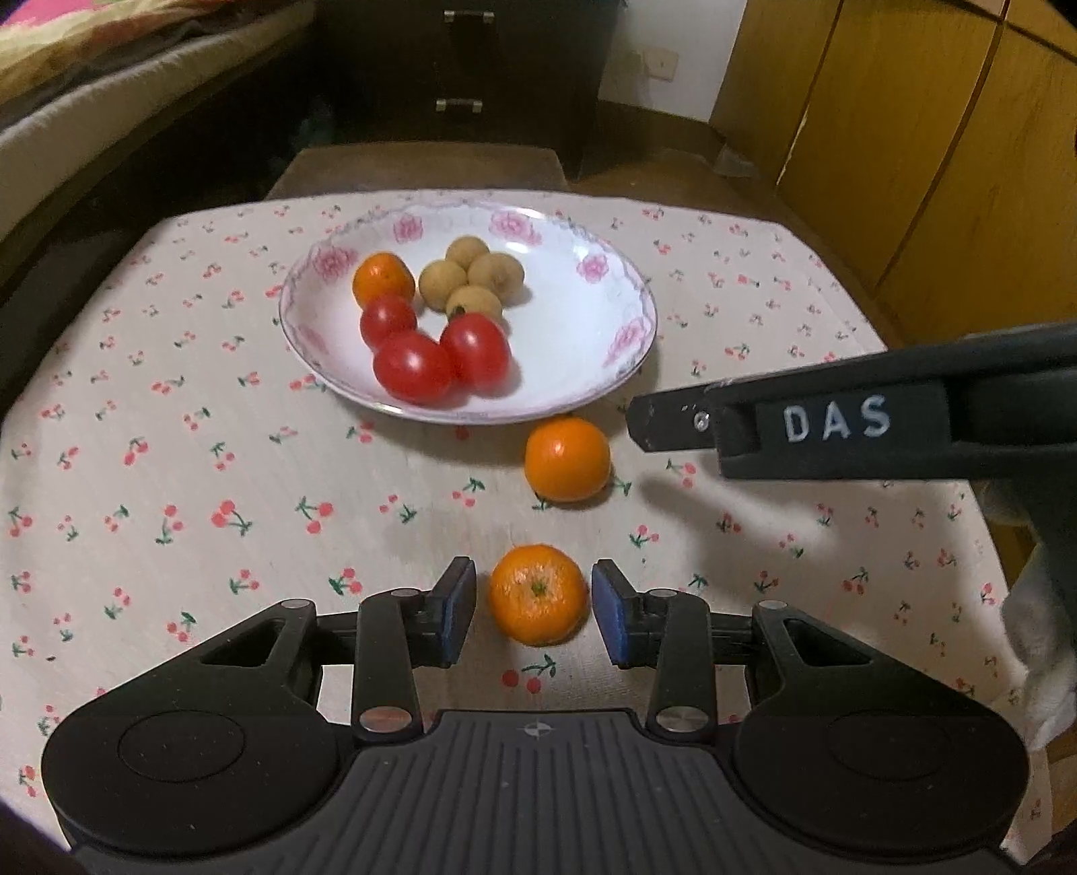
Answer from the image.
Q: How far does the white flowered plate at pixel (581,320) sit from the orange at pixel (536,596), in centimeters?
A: 16
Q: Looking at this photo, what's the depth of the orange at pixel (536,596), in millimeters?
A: 160
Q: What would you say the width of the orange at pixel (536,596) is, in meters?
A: 0.04
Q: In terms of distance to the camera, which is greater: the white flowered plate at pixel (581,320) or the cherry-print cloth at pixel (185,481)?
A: white flowered plate
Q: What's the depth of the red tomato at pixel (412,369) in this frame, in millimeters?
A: 198
